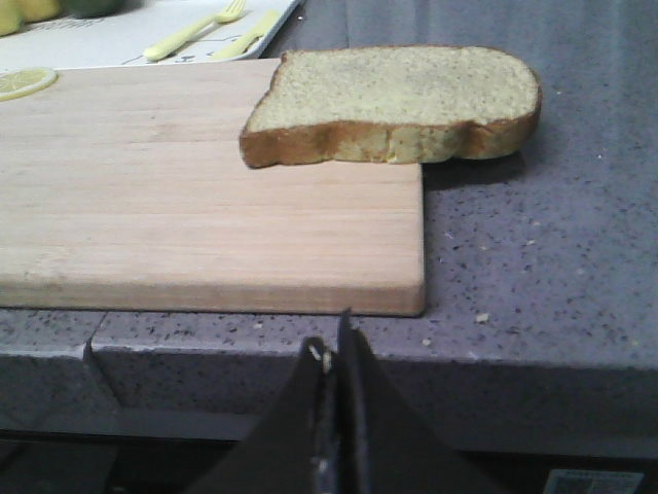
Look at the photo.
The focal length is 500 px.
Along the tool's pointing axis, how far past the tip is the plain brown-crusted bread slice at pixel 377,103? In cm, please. 15.8 centimetres
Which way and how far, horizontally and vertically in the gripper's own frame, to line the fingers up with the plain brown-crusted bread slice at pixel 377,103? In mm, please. 21 millimetres right, 44 millimetres up
